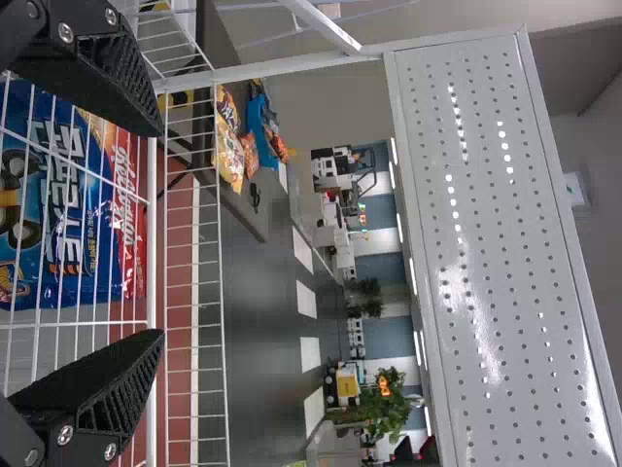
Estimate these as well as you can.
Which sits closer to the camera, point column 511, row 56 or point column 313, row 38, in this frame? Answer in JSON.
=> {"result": "point column 511, row 56"}
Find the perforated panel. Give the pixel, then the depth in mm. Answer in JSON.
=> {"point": [505, 244], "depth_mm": 452}
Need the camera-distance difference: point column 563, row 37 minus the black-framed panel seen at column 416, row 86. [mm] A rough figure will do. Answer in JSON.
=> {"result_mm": null}
